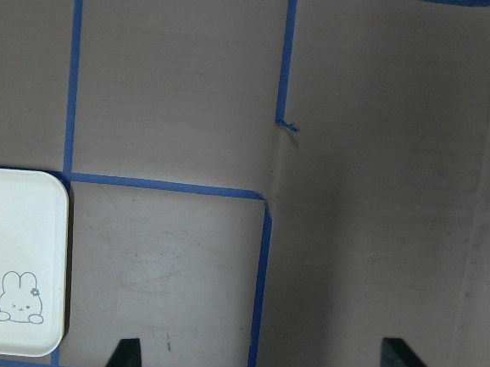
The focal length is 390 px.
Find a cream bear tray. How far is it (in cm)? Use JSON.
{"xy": [14, 220], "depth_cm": 46.5}
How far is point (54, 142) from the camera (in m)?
0.456
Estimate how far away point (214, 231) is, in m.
0.464
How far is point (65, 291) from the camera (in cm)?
47.3
